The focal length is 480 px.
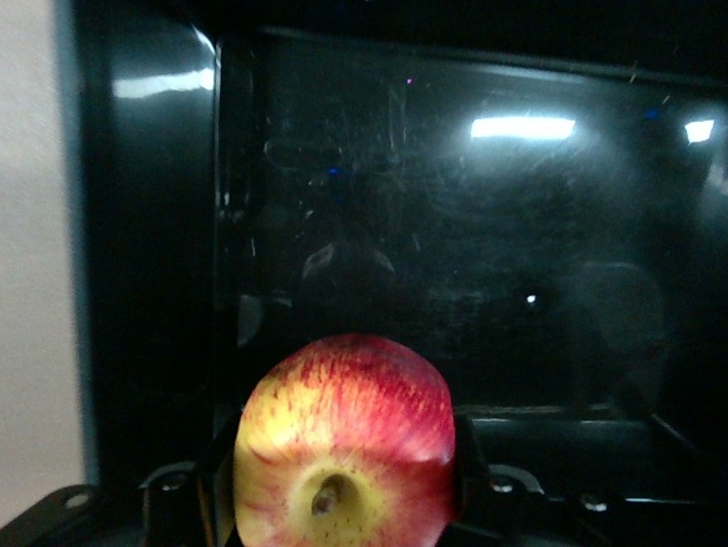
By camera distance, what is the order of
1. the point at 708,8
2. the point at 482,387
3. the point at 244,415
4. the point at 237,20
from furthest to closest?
1. the point at 482,387
2. the point at 237,20
3. the point at 708,8
4. the point at 244,415

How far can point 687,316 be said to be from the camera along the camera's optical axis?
0.786 feet

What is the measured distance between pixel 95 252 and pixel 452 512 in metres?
0.121

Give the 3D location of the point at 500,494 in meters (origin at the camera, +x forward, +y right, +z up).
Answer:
(0.109, 0.031, -0.051)

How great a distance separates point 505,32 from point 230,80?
0.376 feet

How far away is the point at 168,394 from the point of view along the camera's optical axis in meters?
0.180

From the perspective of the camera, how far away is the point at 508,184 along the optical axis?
0.220 meters

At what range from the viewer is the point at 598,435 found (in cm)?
25.3

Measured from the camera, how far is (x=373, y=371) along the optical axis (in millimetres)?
139

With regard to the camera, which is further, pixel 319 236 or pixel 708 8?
pixel 319 236

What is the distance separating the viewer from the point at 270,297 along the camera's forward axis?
228 millimetres

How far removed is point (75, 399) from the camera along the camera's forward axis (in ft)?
0.783

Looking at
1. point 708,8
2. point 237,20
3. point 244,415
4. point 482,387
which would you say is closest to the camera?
point 244,415

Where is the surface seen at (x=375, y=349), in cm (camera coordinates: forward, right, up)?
(14.6, 0.4, -2.3)

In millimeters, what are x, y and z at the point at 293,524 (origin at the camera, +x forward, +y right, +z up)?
(131, -19, -68)

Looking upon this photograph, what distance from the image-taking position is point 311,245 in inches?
8.78

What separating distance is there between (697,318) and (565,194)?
0.100m

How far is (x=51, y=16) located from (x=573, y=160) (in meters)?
0.230

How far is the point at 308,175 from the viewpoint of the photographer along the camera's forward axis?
21.5 cm

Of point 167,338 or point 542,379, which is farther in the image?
point 542,379

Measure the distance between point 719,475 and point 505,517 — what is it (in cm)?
24.3

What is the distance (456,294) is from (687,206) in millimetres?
120

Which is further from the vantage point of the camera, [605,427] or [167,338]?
[605,427]
